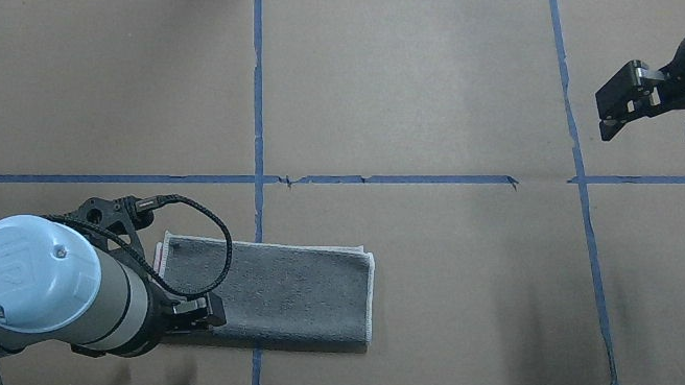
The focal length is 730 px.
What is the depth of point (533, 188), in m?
0.90
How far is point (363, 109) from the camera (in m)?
0.93
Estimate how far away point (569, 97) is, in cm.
93.9
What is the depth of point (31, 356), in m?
0.82
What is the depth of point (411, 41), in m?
0.97
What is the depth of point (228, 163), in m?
0.90
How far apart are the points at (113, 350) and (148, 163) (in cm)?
34.7
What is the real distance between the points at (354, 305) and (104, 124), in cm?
39.3
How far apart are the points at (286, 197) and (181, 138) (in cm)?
15.6
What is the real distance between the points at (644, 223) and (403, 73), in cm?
35.1
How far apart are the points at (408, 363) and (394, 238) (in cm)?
15.1
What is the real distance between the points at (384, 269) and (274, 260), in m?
0.13
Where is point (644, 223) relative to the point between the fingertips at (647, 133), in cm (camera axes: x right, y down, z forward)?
6.7, 8.5, 13.8
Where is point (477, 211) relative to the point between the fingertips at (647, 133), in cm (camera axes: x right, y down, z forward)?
-13.4, 6.9, 14.3
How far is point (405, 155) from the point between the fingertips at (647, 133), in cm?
27.3
